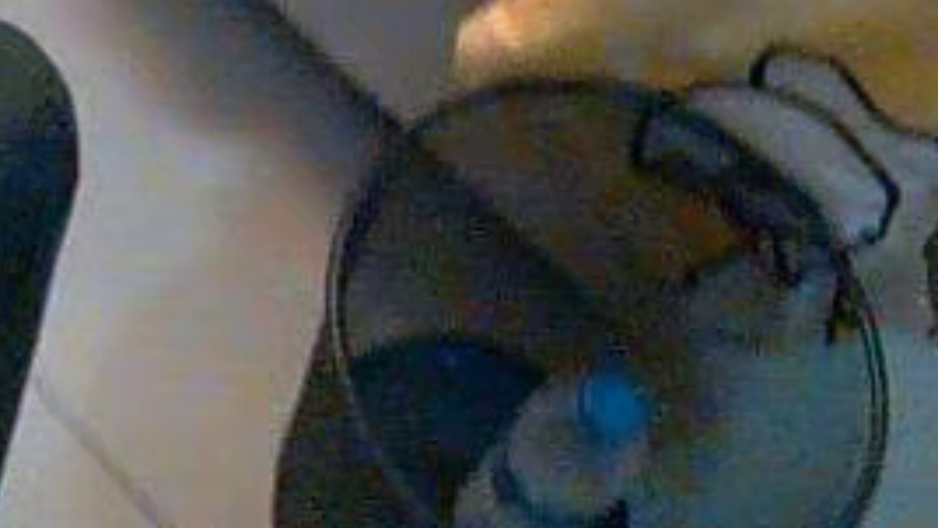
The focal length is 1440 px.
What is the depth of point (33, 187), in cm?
9.2
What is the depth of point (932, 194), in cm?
62.2
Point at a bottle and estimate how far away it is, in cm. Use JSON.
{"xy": [565, 463], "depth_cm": 64.8}
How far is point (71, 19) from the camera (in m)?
0.922
